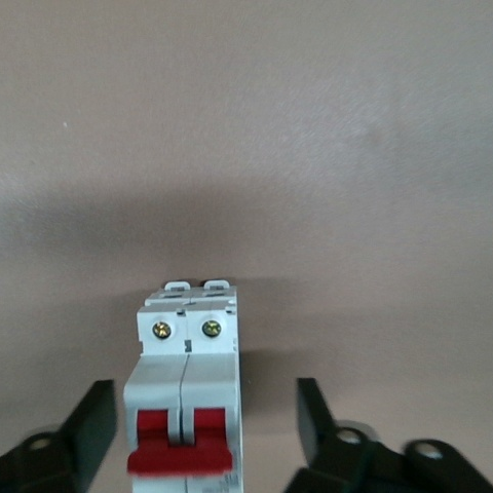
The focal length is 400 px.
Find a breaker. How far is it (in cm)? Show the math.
Location: (185, 390)
Edge pixels: (124, 389), (239, 386)
Size in pixels = √((239 − 124)² + (389 − 386)²) = 115 px
Real size ≈ 3.6 cm
Depth = focal length × real size / size in pixels = 400 × 3.6 / 115 = 12.5 cm
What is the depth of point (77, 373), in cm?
19.0
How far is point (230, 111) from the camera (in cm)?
16.9
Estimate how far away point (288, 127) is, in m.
0.170
